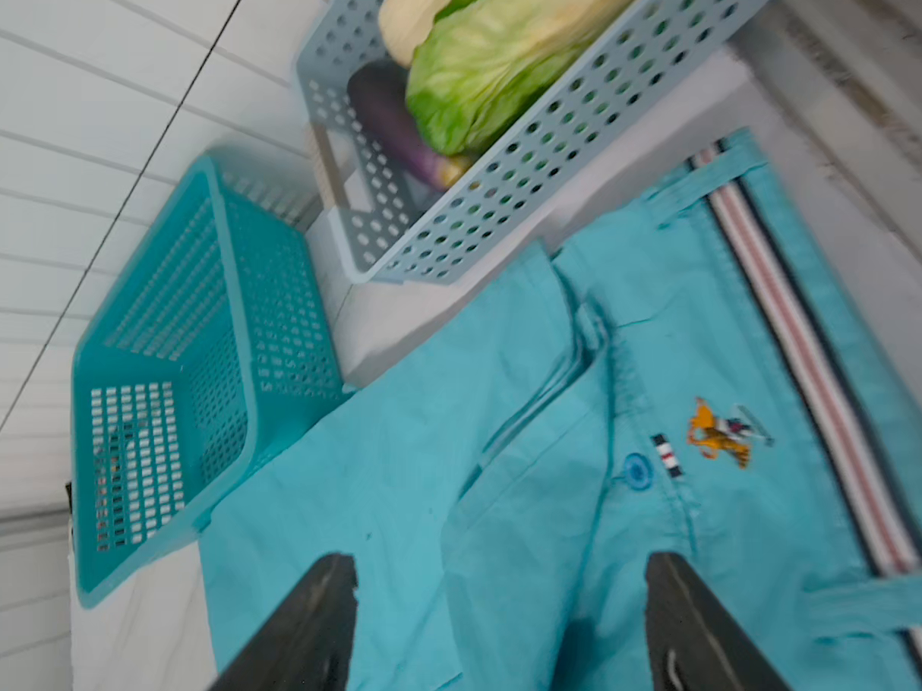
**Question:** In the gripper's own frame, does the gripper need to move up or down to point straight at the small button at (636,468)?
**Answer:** down

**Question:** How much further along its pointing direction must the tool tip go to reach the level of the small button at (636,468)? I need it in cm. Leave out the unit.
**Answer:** 12.5

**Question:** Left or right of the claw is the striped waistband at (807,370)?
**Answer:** right

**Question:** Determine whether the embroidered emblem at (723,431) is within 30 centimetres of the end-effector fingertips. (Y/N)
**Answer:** Y

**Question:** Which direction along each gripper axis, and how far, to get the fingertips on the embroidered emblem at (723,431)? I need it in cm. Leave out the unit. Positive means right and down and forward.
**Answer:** (9.4, 6.2, 11.0)

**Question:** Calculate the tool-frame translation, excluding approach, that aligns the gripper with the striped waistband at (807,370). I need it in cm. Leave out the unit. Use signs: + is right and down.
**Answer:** (11.6, 2.7)

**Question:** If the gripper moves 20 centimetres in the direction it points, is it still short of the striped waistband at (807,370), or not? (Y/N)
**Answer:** N

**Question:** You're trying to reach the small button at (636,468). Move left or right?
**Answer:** right

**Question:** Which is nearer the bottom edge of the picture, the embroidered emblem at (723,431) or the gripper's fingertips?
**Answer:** the gripper's fingertips

